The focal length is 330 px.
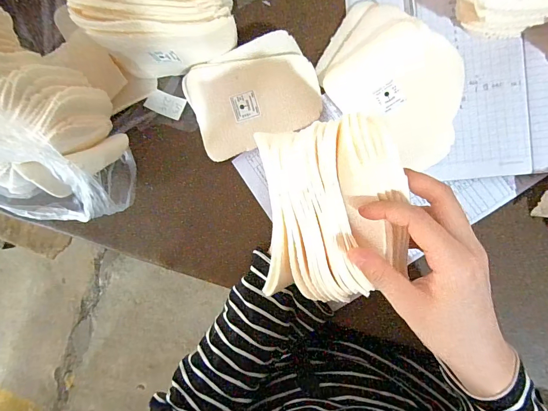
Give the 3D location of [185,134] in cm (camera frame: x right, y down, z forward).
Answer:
(-10.4, -8.4, 39.4)

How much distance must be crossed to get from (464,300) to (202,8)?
0.329 meters

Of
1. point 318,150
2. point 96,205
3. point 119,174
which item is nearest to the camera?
point 318,150

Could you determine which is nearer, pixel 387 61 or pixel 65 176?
pixel 65 176

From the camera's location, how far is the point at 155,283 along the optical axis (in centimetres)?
113.7

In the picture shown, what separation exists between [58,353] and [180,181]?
3.750ft

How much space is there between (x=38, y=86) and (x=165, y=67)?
0.125 meters

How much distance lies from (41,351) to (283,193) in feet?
4.451

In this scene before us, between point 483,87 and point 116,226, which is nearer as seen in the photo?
point 483,87

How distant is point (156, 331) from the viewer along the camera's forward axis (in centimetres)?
116.7

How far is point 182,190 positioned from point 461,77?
0.330 m

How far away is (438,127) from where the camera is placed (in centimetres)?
34.8

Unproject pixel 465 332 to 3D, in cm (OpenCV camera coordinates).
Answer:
(13.4, 8.8, 23.2)

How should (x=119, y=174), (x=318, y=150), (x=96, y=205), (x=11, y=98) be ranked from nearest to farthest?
(x=318, y=150), (x=11, y=98), (x=96, y=205), (x=119, y=174)

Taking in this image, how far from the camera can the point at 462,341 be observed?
23.5cm

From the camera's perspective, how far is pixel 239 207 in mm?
393

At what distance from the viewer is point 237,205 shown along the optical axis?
1.292ft

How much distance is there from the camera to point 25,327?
1.205 meters

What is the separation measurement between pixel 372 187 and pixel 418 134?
0.145 meters

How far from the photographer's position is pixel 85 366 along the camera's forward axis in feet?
3.859

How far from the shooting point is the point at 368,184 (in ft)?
0.819

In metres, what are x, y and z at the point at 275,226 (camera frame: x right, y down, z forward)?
(0.001, 0.016, 0.263)
